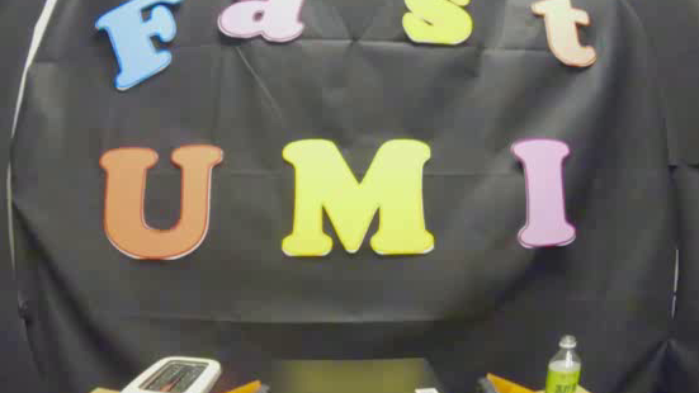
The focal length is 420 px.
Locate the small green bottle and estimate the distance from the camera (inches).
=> (561, 373), 22.6 inches
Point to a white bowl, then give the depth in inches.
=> I can't tell, because I don't see any white bowl.
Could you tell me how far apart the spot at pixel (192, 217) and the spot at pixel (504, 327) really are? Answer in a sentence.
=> The straight-line distance between the spot at pixel (192, 217) and the spot at pixel (504, 327) is 31.1 inches.
